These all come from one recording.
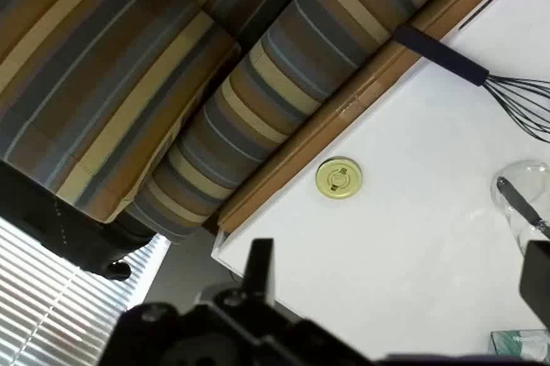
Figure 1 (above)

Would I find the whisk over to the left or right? right
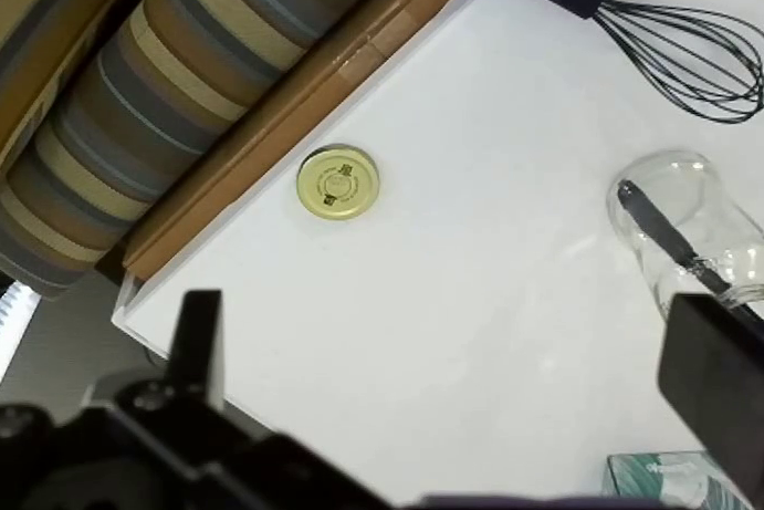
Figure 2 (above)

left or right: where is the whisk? right
